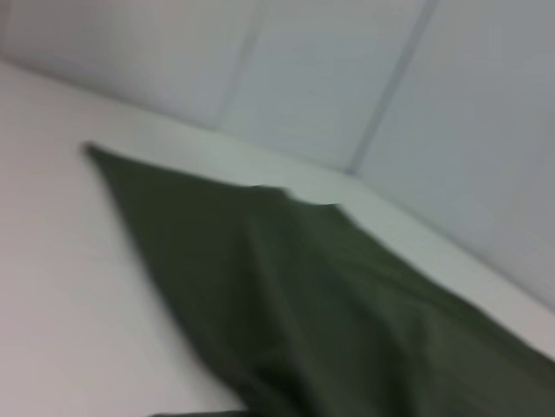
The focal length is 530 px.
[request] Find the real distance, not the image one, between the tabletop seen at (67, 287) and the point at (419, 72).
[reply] 40.3 in.
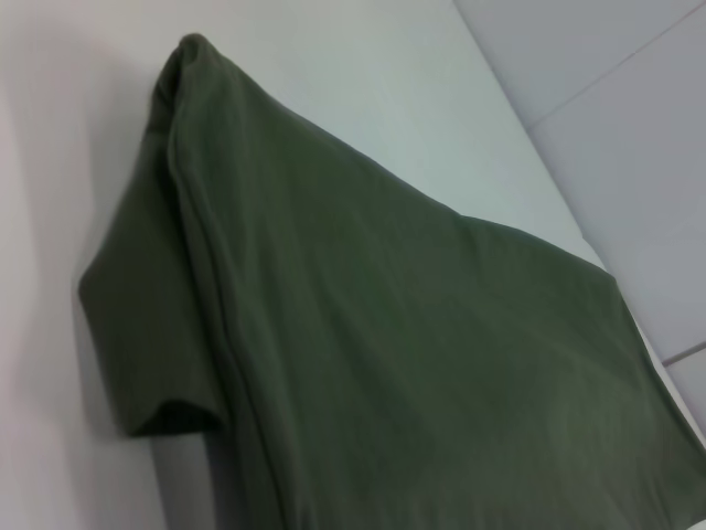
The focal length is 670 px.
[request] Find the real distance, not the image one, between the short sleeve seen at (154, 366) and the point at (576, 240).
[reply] 29.1 in.
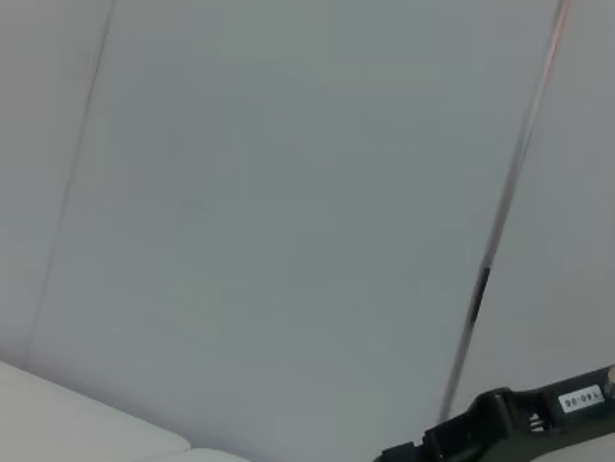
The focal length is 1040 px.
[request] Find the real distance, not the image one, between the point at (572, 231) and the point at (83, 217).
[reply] 16.8 in.
